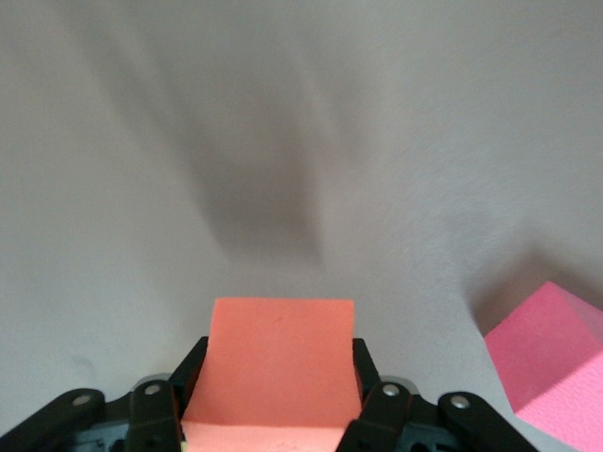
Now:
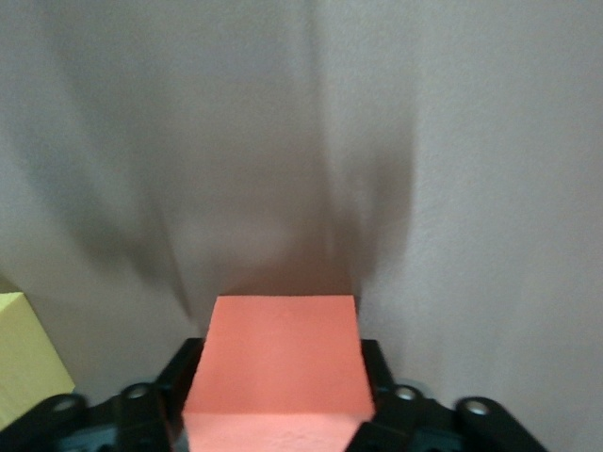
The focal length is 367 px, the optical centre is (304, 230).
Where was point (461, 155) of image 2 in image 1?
hidden
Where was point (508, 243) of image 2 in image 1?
[394, 349]
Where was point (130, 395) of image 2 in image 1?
on the gripper
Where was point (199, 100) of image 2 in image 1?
hidden
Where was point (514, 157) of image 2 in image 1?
[372, 313]
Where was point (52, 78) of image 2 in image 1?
[162, 322]
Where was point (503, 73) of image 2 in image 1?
[345, 283]
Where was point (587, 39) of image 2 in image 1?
[377, 263]
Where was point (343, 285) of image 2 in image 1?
hidden
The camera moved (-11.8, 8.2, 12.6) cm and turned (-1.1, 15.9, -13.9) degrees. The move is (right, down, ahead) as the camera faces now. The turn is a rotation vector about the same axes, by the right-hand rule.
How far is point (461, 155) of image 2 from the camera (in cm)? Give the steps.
In image 1: hidden, so can't triangulate
Depth by eye ≈ 13.6 cm
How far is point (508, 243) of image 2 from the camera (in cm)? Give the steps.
In image 1: (394, 349)
Lens distortion: small
With the camera's turn undone = (394, 349) rotated by (1.1, -15.9, 13.9) degrees = (262, 345)
Shift in x = 262 − 508 = -246 px
Pixels from centre = 262 − 304 = -42 px
Depth = (focal length × move right − pixels from centre × move ahead) ÷ shift = (367 × (-11.8) − (-42) × 12.6) ÷ (-246) = (-4330.6 − (-529.2)) ÷ (-246) = -3801.4 ÷ (-246) = 15.5 cm
